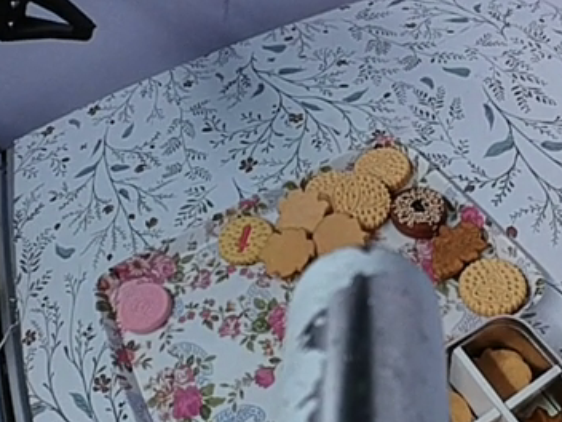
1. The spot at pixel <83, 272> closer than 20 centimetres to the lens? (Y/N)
N
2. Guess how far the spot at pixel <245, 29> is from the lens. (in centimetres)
The spot at pixel <245, 29> sits about 75.1 centimetres away.
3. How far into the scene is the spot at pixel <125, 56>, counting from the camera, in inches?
Its depth is about 27.7 inches.
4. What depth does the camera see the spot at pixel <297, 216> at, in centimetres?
It's about 42.7 centimetres away.
